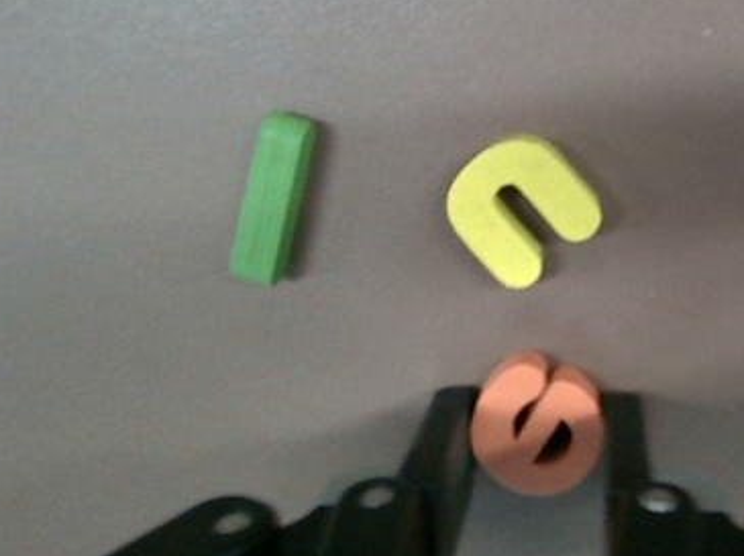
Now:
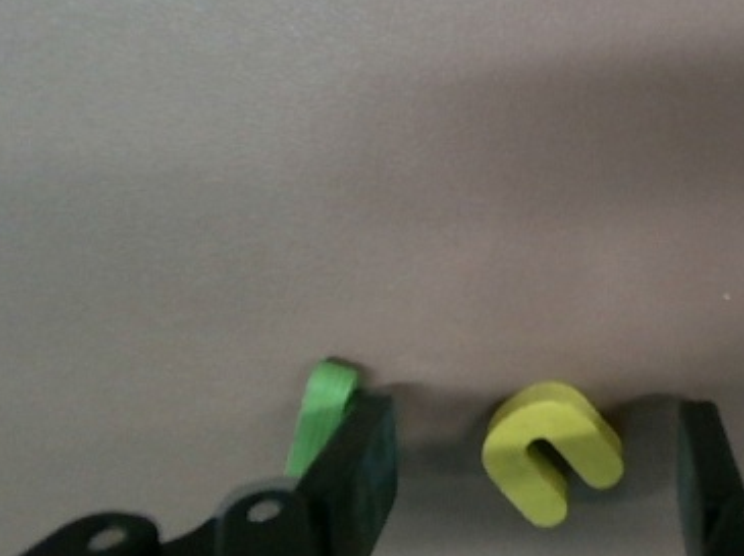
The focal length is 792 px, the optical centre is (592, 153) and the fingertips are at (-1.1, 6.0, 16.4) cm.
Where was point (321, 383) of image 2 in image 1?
[272, 130]
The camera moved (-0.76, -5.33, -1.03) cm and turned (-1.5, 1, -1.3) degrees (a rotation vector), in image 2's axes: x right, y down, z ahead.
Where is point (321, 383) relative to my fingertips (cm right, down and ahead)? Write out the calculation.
Match in image 1: (272, 130)
Lens distortion: small
Without the rotation = (272, 130) rotated by (1.5, -1, 1.3) degrees = (256, 102)
Parallax in y = 102 - 383 = -281 px
Pixels from centre = 102 - 153 = -51 px
Depth = (focal length * move down - pixels from centre * move ahead) / parallax = (792 * (-5.33) - (-51) * (-1.03)) / (-281) = (-4221.36 - 52.53) / (-281) = -4273.89 / (-281) = 15.2 cm
Right of the camera = (x - centre x) * depth / focal length = (321 - 592) * 15.2 / 792 = -5.2 cm
Down from the camera = (y - centre y) * depth / focal length = (383 - 153) * 15.2 / 792 = 4.4 cm
From the fingertips = (right, down, depth) - fingertips = (-5.2, 4.4, 15.2) - (-1.1, 6.0, 16.4) = (-4.1, -1.6, -1.2) cm
Between the fingers? maybe
